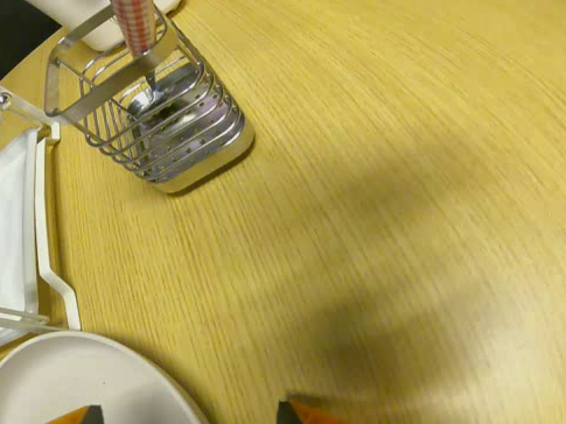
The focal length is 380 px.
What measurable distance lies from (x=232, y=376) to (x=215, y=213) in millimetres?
99

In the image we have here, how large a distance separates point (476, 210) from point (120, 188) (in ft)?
0.712

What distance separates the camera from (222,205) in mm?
206

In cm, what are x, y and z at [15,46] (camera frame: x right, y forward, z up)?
(-45.8, 52.1, 38.5)

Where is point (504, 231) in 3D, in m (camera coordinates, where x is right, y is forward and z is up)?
(0.099, 0.148, -0.005)

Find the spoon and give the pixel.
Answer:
(138, 14)

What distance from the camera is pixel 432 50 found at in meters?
0.205

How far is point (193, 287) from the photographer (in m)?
0.189

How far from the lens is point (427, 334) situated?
141mm

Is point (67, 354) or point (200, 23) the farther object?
point (200, 23)

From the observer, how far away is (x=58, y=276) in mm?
215

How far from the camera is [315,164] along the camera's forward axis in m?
0.196

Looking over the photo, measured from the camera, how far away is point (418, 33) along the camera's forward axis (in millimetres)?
215

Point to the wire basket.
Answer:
[156,120]

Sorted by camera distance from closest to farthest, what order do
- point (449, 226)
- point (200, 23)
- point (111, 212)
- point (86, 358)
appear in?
point (449, 226) → point (86, 358) → point (111, 212) → point (200, 23)

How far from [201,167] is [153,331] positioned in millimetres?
105

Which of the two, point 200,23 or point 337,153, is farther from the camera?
point 200,23

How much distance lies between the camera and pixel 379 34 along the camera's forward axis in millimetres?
225
